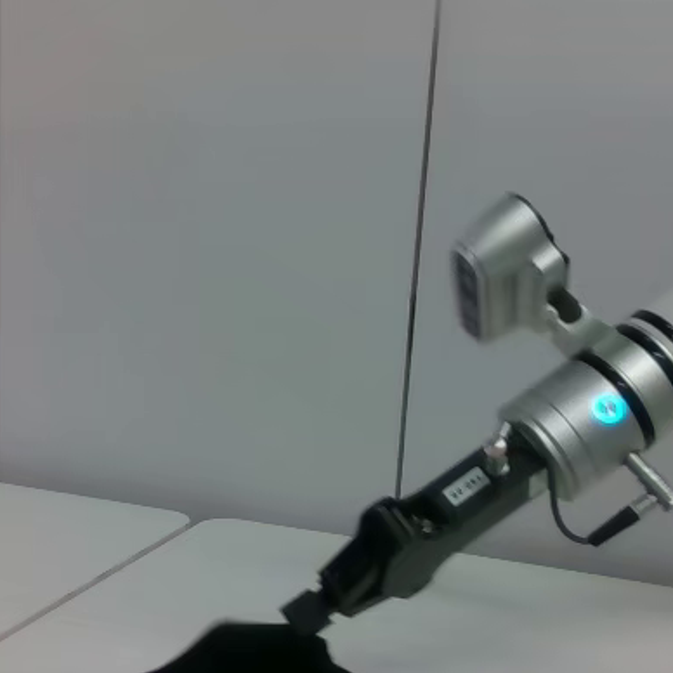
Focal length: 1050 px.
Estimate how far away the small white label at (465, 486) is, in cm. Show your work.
Actual size ≈ 2.3 cm
Edge pixels: (448, 500), (484, 473)
Size in the image = √((484 − 448)² + (500 − 473)²) = 45 px
Distance from the camera = focal length × actual size / size in the image = 1050 × 2.3 / 45 = 53.7 cm
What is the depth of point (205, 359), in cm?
88.6
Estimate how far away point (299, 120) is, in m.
0.823
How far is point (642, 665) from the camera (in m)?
0.631
